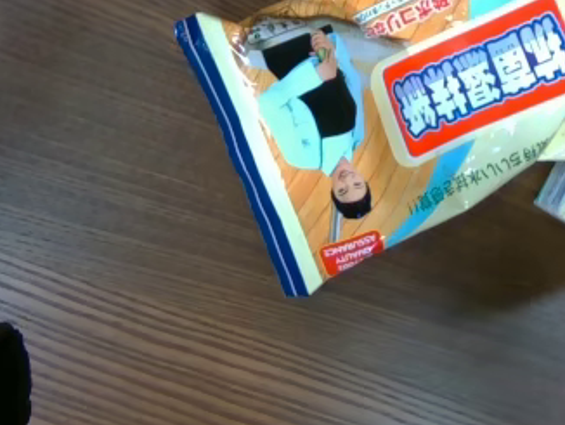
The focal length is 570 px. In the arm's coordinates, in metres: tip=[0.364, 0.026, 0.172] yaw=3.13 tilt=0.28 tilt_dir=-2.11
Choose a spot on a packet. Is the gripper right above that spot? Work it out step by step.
Packet: at (399, 85)
Spot straight below the gripper: (256, 159)
Error right in the image ≈ 0.063 m
Error up in the image ≈ 0.031 m
Image right, in the arm's axes = (cos(yaw), sin(yaw)) = (cos(3.13), sin(3.13)) = (-1.000, 0.012)
Image up, in the arm's axes = (-sin(yaw), cos(yaw)) = (-0.012, -1.000)
Move = error right × image right + error up × image up = 0.063 × (-1.000, 0.012) + 0.031 × (-0.012, -1.000) = (-0.063, -0.030) m
Goal = tip + move = (0.364, 0.026) + (-0.063, -0.030) = (0.301, -0.004) m
Length of the move = √((-0.063)² + (-0.030)²) = 0.070 m
Lined up (within 0.02 m)? 0.070 ≥ 0.02, so no
